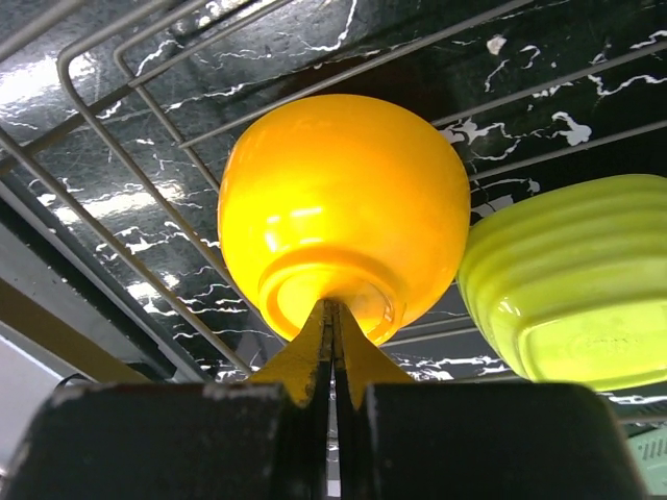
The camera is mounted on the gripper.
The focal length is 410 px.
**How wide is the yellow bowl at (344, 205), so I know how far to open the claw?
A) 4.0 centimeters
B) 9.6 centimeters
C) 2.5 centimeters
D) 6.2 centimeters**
B

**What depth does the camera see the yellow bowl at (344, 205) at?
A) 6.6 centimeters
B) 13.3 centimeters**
B

